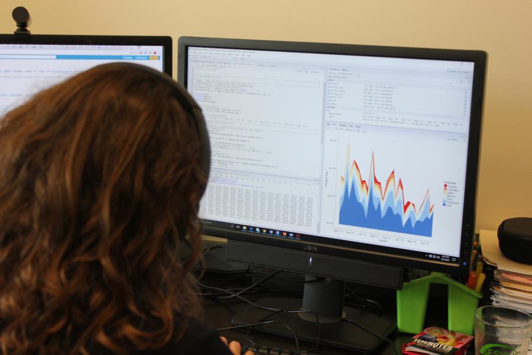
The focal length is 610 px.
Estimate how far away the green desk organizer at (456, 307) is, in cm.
108.5
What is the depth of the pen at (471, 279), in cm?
108.4
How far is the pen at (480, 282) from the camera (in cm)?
107.5
